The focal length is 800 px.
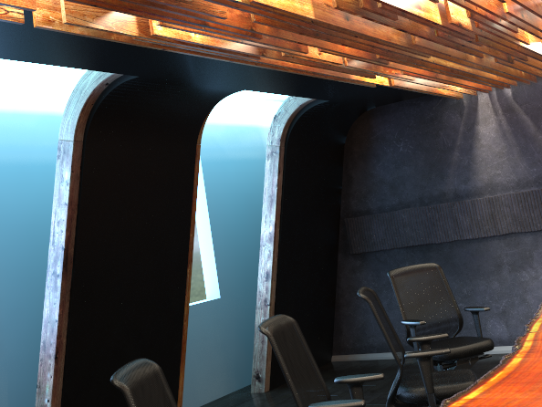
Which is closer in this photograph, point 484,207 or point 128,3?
point 128,3

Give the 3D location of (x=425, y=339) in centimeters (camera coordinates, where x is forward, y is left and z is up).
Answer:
(615, -111, -95)

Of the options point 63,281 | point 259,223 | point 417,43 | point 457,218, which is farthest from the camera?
point 259,223

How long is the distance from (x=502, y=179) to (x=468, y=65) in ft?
8.60

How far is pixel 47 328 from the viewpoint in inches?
260

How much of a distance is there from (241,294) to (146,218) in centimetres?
319

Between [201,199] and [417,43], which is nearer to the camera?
[417,43]

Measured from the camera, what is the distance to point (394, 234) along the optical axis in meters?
10.3

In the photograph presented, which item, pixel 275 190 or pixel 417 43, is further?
pixel 275 190

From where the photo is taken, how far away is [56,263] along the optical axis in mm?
6537

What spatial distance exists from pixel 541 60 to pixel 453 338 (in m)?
2.72

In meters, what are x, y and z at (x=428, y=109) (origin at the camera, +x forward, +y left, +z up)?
(10.03, -1.95, 1.17)

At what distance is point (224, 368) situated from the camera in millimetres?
9739

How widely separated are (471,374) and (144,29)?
3250 millimetres

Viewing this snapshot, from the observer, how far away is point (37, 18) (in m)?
4.03

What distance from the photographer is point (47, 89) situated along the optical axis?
7.83 m

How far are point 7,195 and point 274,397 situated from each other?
370cm

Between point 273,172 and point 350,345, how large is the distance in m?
2.75

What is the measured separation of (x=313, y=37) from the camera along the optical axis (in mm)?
5255

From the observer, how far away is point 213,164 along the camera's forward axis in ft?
33.2

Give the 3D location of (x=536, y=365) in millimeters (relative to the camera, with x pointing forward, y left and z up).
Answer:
(4561, -1391, -828)

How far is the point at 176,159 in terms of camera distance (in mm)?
7554

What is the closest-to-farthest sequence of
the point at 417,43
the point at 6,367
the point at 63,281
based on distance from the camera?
the point at 417,43, the point at 63,281, the point at 6,367
